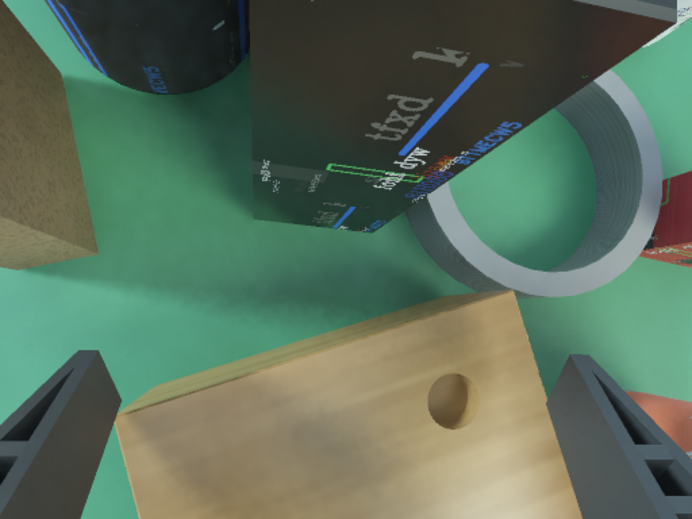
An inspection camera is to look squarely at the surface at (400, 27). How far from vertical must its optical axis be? 90°.
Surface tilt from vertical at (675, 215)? 0°.
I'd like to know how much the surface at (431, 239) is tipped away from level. 90°.
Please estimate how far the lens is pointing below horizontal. 78°.
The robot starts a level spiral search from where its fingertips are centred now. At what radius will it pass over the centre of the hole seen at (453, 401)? 3 centimeters.
